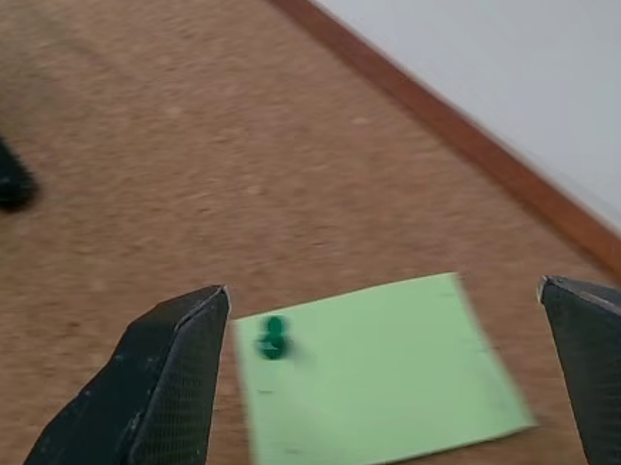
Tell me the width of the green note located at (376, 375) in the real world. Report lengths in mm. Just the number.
52
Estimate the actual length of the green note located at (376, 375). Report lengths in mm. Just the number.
73
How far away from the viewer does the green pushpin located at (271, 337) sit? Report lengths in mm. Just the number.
155
